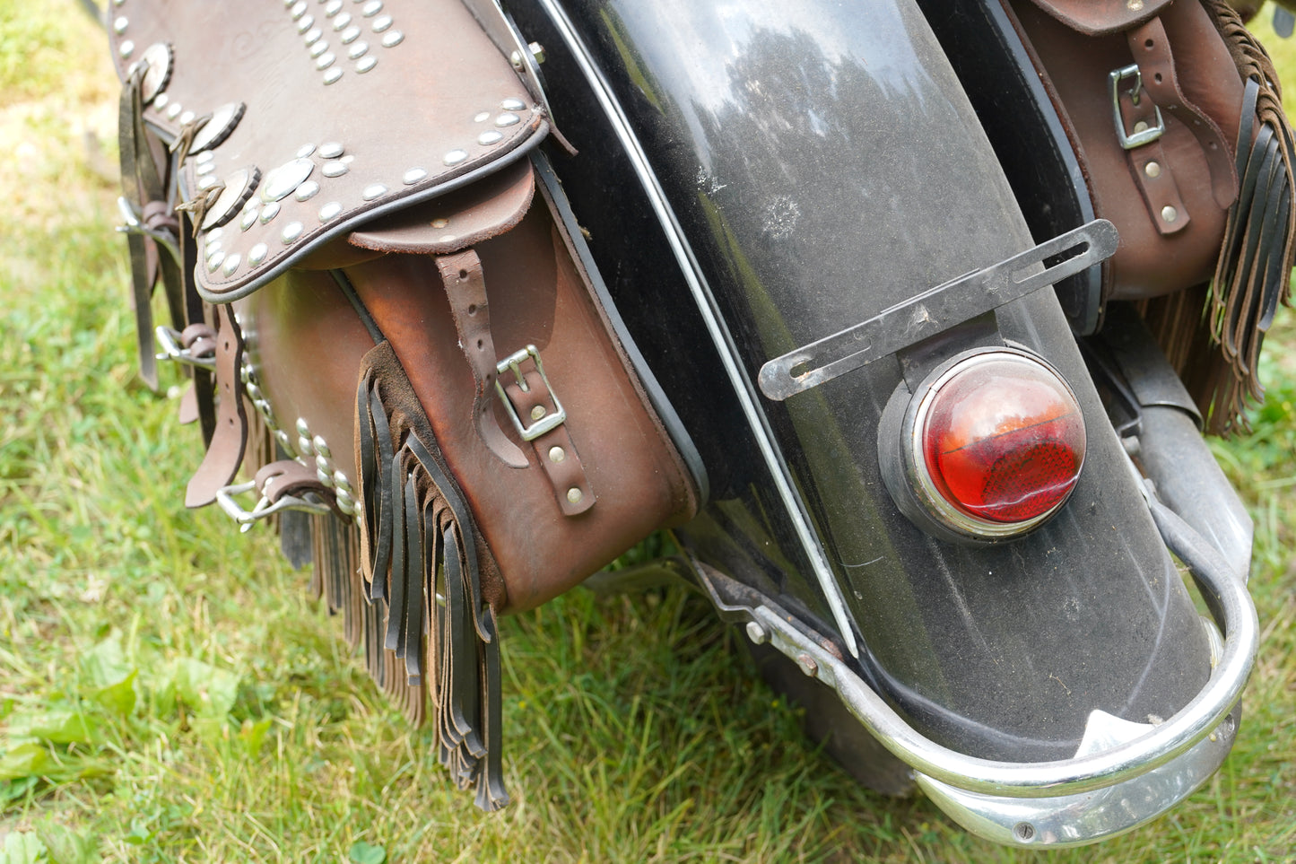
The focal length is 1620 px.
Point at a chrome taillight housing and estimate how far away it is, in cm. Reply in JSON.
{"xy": [983, 447], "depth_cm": 82.4}
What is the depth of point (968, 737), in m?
0.892
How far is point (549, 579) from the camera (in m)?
0.914
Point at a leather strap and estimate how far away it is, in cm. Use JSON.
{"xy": [478, 348], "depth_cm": 85.7}
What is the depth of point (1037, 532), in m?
0.876
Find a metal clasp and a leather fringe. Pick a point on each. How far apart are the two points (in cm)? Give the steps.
Metal clasp: at (261, 505), depth: about 97.6 cm
Leather fringe: at (427, 580), depth: about 92.0 cm
Offset across the image: about 11.5 cm
Depth offset = 97.6 - 92.0 = 5.6 cm
Total distance = sqrt(offset across the image^2 + depth offset^2) = sqrt(11.5^2 + 5.6^2) = 12.8 cm
